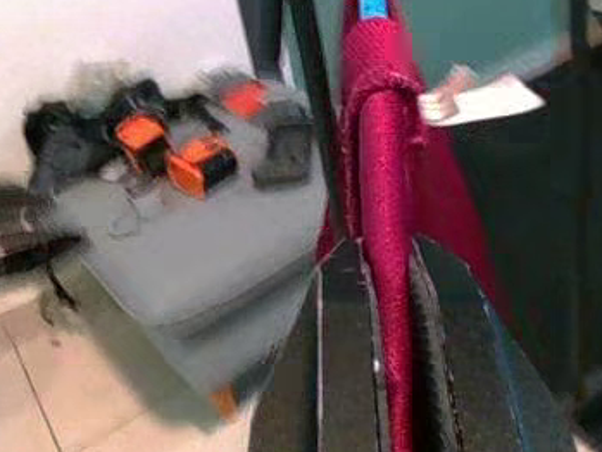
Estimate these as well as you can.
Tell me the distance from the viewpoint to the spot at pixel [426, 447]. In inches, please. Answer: Around 2.9 inches.
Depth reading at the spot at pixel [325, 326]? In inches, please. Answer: Around 3.1 inches.
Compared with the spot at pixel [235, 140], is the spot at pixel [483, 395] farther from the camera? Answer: No.
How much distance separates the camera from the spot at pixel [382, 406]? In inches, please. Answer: Around 2.8 inches.
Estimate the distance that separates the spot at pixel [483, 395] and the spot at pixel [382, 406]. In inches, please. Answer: Around 0.4 inches.
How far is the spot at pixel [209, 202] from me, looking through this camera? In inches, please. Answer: Around 39.9 inches.
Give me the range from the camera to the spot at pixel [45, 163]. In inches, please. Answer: Around 43.2 inches.
